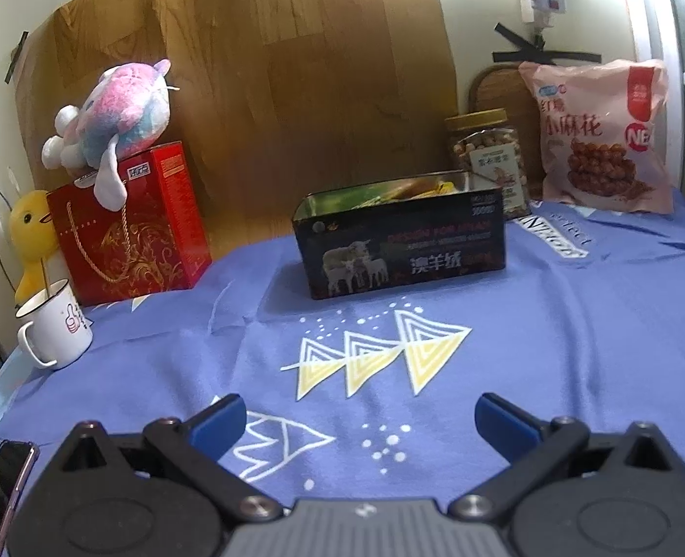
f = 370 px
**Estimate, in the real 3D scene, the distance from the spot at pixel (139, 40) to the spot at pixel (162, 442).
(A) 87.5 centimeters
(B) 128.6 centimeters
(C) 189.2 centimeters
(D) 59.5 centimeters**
(D) 59.5 centimeters

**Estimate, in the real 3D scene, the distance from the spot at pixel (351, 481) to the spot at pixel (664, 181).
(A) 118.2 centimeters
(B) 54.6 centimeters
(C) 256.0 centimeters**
(B) 54.6 centimeters

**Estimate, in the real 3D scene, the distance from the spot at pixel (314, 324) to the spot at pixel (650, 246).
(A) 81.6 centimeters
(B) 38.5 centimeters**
(B) 38.5 centimeters

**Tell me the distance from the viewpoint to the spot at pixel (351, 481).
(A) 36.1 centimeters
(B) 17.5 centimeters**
(B) 17.5 centimeters

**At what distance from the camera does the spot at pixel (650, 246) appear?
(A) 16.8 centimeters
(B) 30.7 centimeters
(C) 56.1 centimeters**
(B) 30.7 centimeters

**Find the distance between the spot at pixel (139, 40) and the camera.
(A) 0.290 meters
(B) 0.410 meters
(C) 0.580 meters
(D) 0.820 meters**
(B) 0.410 meters

